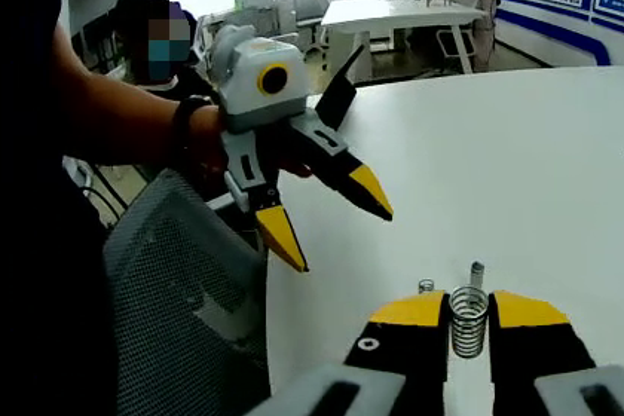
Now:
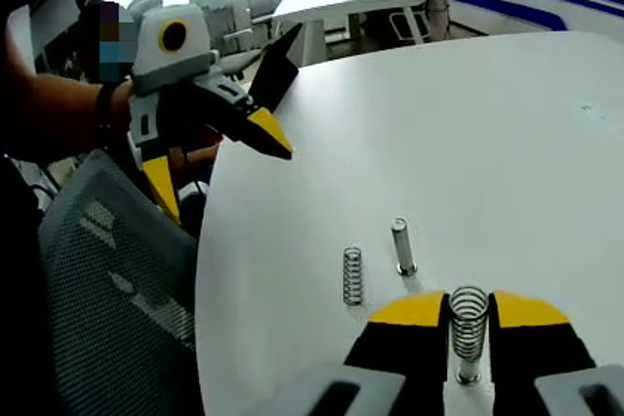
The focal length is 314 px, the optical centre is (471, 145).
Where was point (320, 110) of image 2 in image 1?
[376, 134]
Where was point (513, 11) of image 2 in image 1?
[557, 34]
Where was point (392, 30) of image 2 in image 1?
[439, 46]
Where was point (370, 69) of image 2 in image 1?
[422, 96]
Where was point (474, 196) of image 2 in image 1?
[527, 237]
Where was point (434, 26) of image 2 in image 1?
[480, 44]
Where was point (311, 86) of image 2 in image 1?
[367, 109]
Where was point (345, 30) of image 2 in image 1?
[389, 40]
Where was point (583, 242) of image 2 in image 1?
[618, 284]
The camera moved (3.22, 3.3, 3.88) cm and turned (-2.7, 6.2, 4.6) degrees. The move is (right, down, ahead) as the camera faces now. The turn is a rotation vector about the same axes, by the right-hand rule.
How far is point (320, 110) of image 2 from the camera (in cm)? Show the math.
Same point in image 1: (376, 134)
Lens distortion: too large to triangulate
Estimated depth: about 48.2 cm
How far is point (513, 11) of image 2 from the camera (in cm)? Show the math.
Same point in image 1: (557, 34)
Lens distortion: too large to triangulate
Estimated depth: about 324.6 cm
